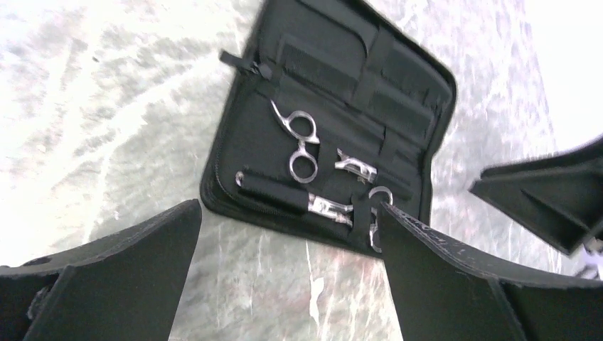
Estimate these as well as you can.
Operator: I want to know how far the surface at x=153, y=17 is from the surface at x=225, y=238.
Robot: approx. 15.4cm
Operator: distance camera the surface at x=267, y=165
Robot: approx. 22.1cm
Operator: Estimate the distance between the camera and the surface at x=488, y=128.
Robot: approx. 43.6cm
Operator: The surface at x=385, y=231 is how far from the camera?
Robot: approx. 13.5cm
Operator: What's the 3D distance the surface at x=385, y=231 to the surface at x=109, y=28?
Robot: approx. 19.9cm
